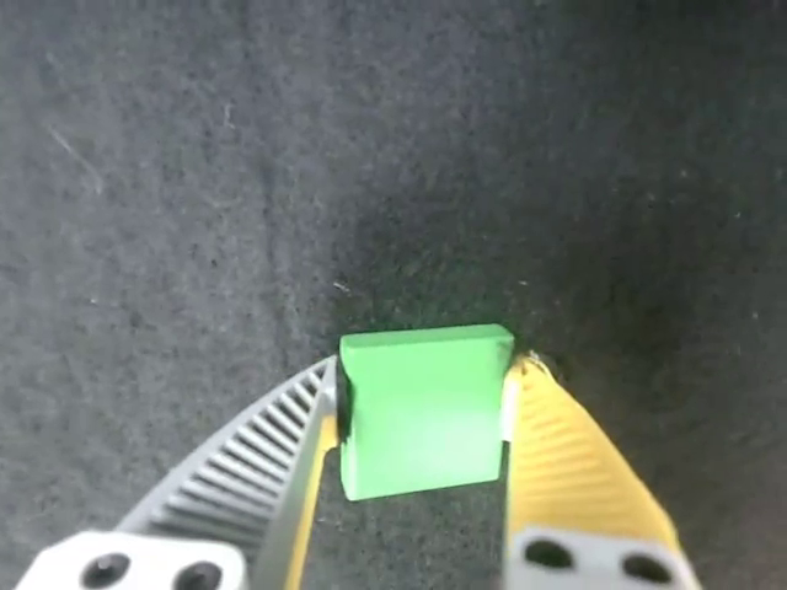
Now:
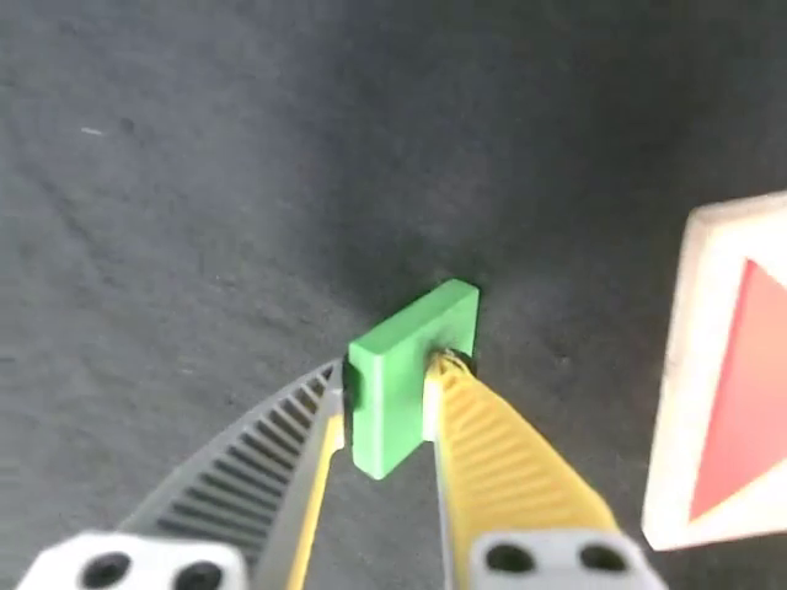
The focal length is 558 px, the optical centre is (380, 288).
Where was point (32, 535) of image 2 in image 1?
out of view
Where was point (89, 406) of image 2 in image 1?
hidden
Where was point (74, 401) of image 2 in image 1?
hidden
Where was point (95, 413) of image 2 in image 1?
hidden
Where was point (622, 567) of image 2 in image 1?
on the gripper
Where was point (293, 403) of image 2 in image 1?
on the gripper
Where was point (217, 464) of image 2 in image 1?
on the gripper
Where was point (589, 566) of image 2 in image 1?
on the gripper
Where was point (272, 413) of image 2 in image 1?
on the gripper
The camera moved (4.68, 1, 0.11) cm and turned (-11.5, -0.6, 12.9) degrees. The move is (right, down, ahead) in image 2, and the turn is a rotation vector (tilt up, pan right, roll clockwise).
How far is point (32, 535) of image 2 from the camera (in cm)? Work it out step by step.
In image 1: out of view, so can't triangulate
Depth: about 15.4 cm
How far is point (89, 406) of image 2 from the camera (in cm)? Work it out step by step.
In image 1: hidden, so can't triangulate
Depth: about 12.9 cm
